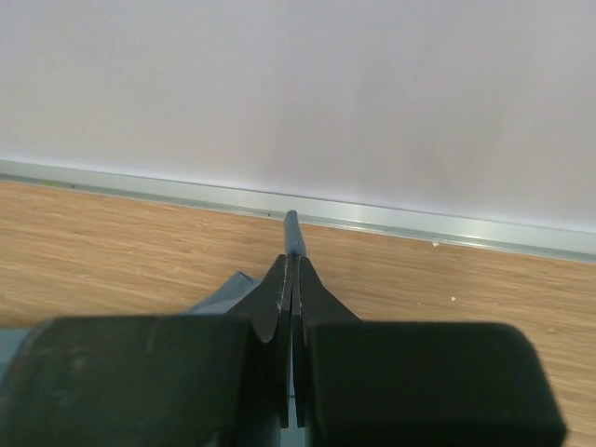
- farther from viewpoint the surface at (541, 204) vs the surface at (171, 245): The surface at (171, 245)
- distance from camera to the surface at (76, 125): 42.1 centimeters
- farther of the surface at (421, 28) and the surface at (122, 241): The surface at (122, 241)
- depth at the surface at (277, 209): 43.1 centimeters
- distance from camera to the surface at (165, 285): 39.7 centimeters
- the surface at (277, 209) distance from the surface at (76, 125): 25.3 centimeters
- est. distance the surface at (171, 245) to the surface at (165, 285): 4.7 centimeters
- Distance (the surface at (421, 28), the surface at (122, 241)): 37.7 centimeters
